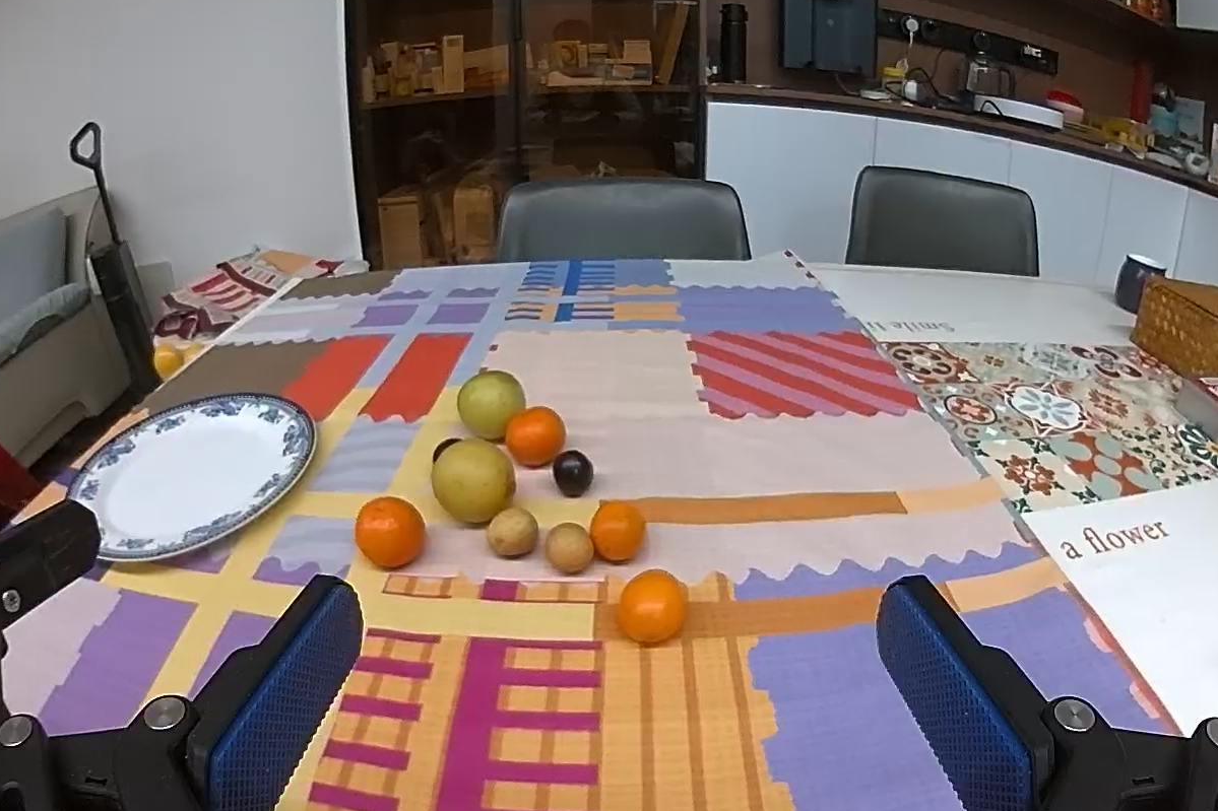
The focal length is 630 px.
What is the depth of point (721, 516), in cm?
37.3
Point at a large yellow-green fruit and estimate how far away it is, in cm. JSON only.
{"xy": [471, 480], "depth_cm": 34.6}
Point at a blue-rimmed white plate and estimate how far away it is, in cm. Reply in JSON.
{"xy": [195, 471], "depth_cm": 39.7}
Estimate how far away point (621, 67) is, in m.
1.380
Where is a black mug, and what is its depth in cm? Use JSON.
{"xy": [1138, 264], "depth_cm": 73.4}
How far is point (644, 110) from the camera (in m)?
1.447
